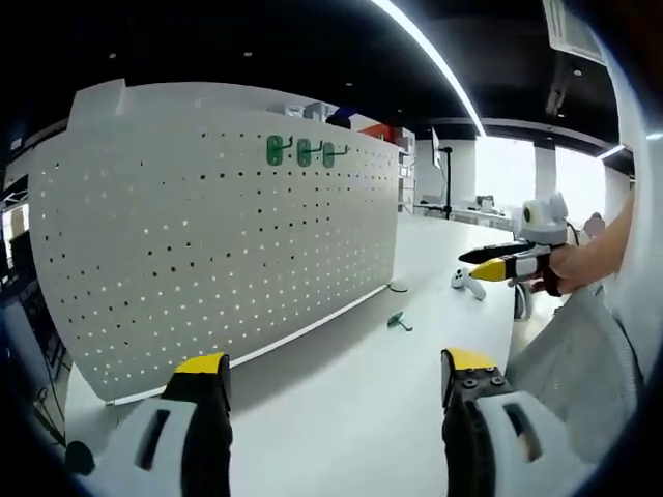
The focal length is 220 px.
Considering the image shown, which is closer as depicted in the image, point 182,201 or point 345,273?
point 182,201

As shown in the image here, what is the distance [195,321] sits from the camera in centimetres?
24.2

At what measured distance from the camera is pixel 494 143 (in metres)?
3.84

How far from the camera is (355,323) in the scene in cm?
42.6

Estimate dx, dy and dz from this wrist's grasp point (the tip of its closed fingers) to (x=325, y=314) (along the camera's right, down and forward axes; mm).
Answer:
(-16, 73, 306)

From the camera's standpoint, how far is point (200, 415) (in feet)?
0.16

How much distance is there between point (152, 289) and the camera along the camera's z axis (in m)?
0.19

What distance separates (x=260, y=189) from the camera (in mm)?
276

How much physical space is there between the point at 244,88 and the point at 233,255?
312.1 centimetres

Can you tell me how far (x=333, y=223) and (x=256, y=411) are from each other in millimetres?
328

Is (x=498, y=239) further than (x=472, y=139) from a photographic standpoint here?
No

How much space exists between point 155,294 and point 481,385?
30.8 centimetres

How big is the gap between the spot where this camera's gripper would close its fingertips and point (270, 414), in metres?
0.20

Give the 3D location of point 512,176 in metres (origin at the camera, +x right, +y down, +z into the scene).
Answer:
(4.304, -1.861, 3.768)

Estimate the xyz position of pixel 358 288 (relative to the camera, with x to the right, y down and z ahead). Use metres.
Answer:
(0.055, 0.080, 0.494)

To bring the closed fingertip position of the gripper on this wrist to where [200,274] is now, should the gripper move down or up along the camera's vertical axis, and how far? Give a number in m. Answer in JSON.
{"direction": "up", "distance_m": 0.023}

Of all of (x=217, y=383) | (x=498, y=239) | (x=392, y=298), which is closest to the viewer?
(x=217, y=383)

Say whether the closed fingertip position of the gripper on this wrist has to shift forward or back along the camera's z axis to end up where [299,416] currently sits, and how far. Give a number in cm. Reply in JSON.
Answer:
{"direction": "forward", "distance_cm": 9.6}

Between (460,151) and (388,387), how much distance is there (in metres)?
5.88

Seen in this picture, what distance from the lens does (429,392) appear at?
9.62 inches

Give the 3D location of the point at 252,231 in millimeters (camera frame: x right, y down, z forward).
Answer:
(-112, -30, 282)

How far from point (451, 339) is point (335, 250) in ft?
0.93

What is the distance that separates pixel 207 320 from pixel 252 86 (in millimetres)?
3255

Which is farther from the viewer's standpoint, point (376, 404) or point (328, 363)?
point (328, 363)

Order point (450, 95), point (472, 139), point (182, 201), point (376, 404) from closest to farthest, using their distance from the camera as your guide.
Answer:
point (182, 201) < point (376, 404) < point (450, 95) < point (472, 139)

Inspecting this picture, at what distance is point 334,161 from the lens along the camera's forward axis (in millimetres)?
356

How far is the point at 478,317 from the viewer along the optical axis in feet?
1.34
